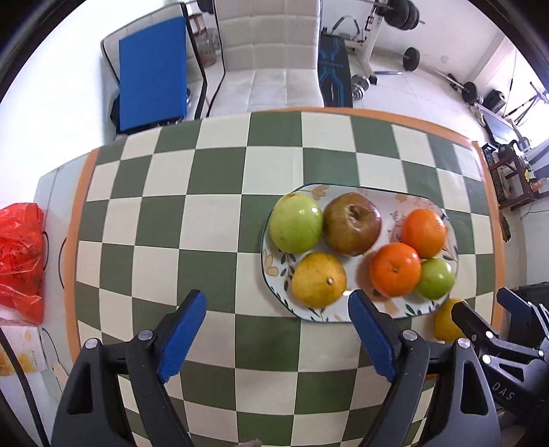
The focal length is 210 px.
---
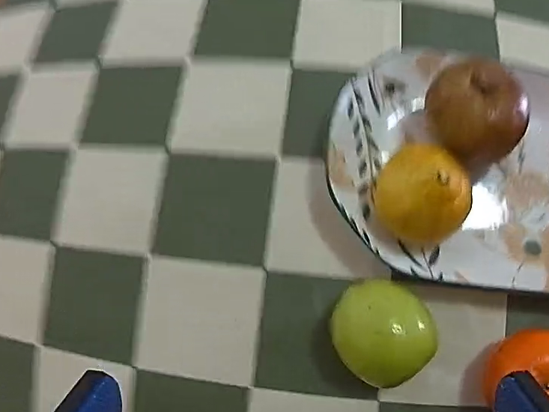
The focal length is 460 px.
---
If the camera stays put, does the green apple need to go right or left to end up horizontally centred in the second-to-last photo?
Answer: Left.
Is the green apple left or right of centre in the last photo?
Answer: Right.
